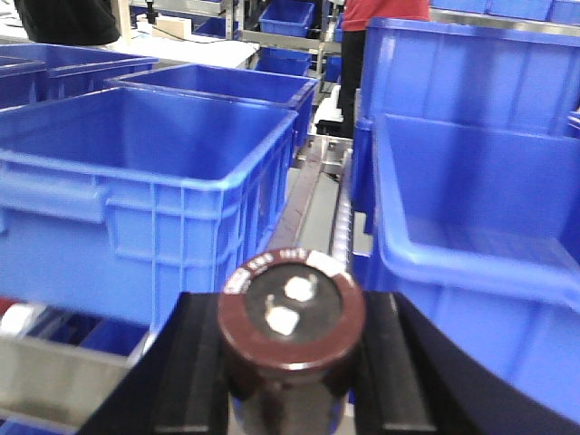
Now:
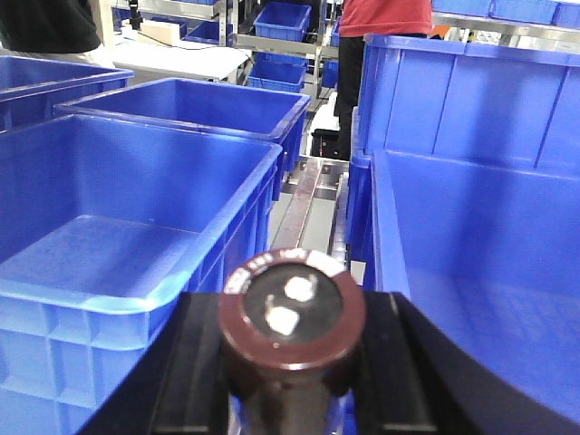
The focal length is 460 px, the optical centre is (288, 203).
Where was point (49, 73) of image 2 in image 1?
[84, 59]
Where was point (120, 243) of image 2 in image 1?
hidden
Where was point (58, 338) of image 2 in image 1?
[161, 209]
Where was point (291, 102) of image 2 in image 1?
[301, 83]
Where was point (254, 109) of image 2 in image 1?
[267, 91]
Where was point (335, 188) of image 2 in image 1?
[340, 163]
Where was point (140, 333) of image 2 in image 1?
[216, 206]
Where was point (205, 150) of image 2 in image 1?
[232, 116]
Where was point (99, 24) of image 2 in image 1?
[118, 18]
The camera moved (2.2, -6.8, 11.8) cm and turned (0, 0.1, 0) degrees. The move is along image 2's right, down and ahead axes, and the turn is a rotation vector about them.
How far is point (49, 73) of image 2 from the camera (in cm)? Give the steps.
In image 1: (84, 59)
Lens distortion: small
With the camera's turn undone = (84, 59) rotated by (0, -0.1, 0) degrees = (83, 59)
Shift in x = 83 - 49 = 34 px
Pixels from centre = 83 - 288 = -205 px
Depth = (focal length × move right - pixels from centre × move ahead) / shift = (460 × 2.2 - (-205) × 11.8) / 34 = (1012 - (-2419)) / 34 = 3431 / 34 = 100.9 cm
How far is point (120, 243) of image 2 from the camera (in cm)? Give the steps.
In image 1: hidden, so can't triangulate
Estimated depth ≈ 62.9 cm
